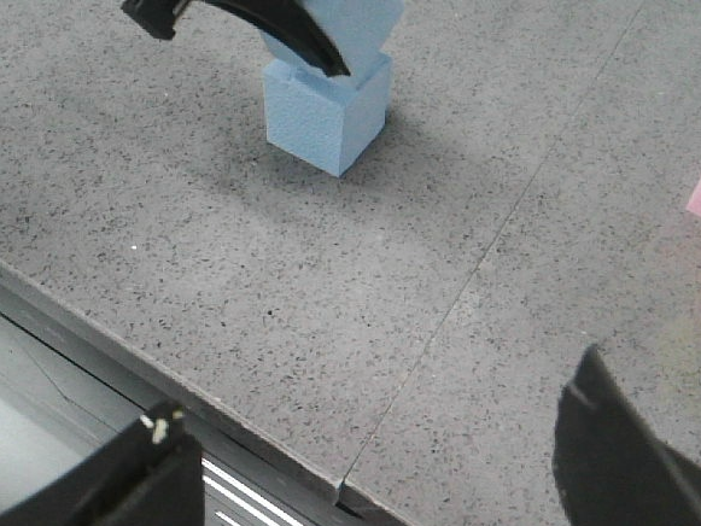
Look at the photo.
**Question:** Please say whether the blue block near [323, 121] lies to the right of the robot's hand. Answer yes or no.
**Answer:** no

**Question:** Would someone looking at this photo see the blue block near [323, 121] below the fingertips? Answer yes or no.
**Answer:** No.

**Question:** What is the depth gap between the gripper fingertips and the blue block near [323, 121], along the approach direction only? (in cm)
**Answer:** Measured along the approach axis, the fingertips are short of the blue block near [323, 121] by 28.0 centimeters.

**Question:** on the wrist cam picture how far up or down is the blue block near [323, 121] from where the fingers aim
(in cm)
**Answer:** Measured in the wrist cam image, the blue block near [323, 121]'s vertical distance from the end effector's aim line is 3.1 centimeters up.

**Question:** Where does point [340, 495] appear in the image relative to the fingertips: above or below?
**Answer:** In the image, point [340, 495] is below the fingertips.

